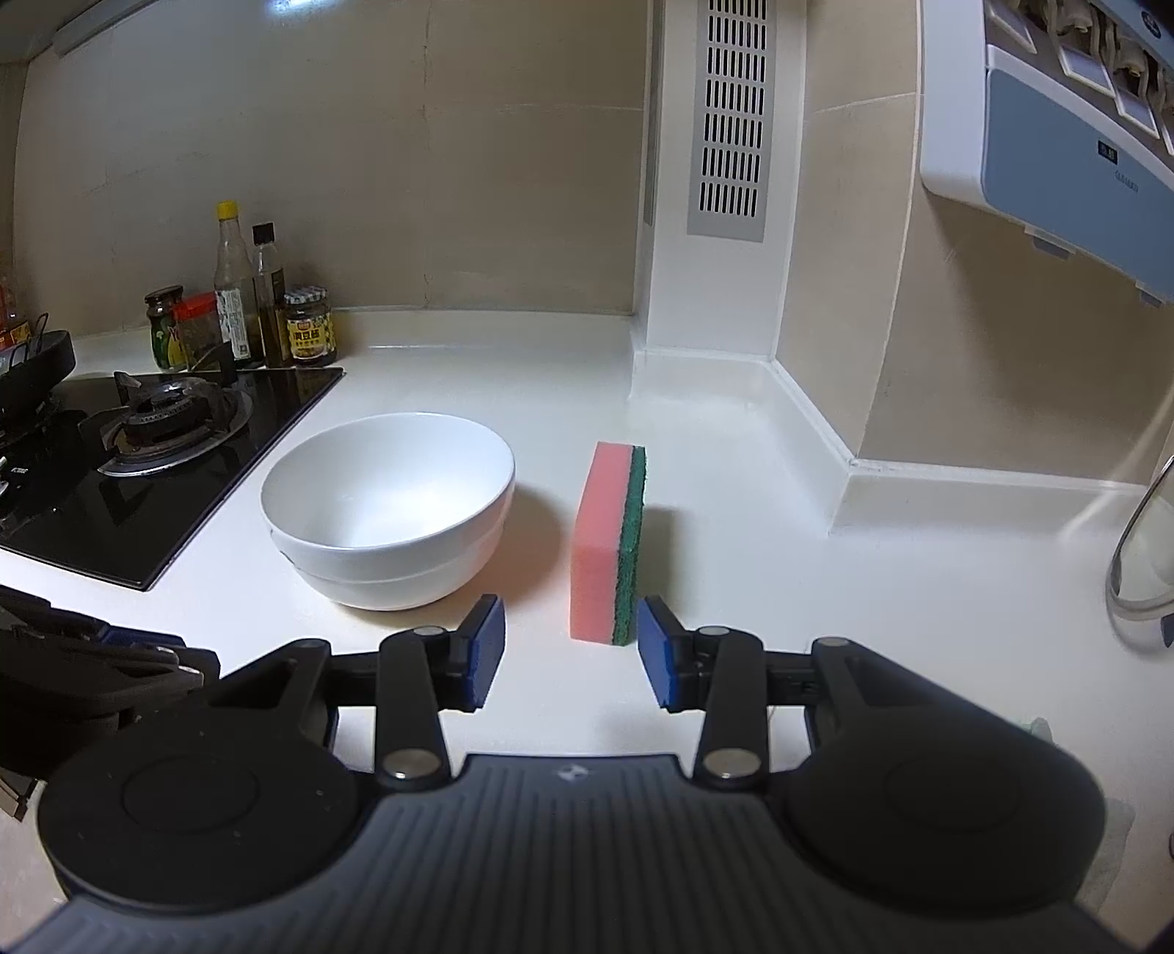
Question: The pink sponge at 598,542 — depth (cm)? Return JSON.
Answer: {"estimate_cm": 26.7}

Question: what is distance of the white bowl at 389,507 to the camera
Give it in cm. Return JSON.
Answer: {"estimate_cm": 38.4}

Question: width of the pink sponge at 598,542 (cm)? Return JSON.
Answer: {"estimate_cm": 3.4}

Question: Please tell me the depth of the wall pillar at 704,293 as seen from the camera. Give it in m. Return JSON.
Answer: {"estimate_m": 0.541}

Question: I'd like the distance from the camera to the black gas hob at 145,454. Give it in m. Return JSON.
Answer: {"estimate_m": 0.426}

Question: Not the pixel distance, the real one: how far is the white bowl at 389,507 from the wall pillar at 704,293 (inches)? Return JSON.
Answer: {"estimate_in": 14.9}

